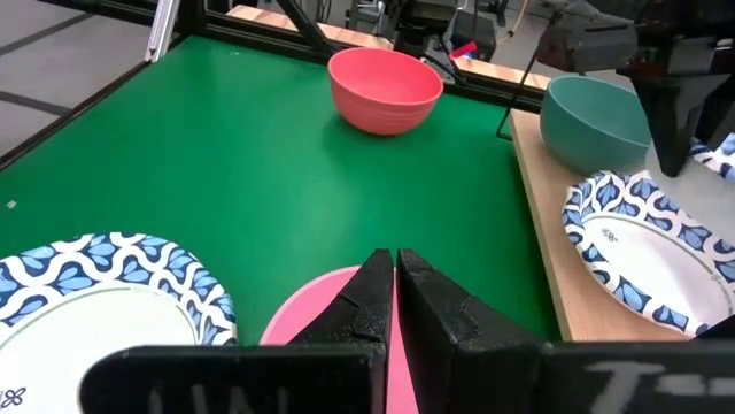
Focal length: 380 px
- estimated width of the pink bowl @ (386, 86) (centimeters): 14
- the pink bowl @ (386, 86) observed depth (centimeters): 54
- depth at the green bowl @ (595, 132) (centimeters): 37
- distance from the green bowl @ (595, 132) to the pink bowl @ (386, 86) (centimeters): 28
